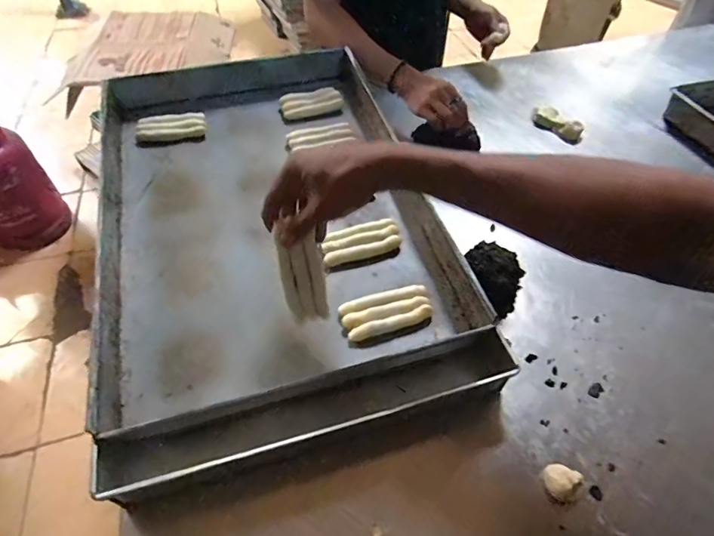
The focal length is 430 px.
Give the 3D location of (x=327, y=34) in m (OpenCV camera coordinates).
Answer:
(-0.057, -0.443, 0.815)

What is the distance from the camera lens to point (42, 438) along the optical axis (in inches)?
49.13

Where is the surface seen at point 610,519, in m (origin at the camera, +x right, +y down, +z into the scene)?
(0.238, 0.237, 0.404)

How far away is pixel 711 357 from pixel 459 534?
367mm

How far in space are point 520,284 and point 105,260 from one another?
524mm

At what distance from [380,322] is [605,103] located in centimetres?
74.1

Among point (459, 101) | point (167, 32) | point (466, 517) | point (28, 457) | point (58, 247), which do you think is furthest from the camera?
point (58, 247)

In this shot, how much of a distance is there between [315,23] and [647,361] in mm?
774

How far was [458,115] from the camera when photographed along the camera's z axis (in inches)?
28.26

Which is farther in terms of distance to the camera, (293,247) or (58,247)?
(58,247)

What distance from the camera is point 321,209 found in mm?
416

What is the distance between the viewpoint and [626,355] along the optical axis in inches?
20.18

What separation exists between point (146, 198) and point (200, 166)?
10.0 cm

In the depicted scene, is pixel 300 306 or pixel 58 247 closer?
pixel 300 306

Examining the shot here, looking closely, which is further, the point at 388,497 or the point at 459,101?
the point at 459,101

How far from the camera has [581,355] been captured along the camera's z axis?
51.2 centimetres

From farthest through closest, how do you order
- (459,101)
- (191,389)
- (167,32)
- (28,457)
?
(167,32), (28,457), (459,101), (191,389)

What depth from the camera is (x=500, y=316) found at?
55.2 cm

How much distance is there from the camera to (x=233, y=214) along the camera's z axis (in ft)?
2.027

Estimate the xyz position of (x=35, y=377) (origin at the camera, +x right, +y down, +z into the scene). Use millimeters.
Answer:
(-1029, 350, 1378)

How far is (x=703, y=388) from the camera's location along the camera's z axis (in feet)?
1.625

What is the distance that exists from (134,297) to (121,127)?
345mm

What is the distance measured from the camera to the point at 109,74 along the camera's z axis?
123.0cm
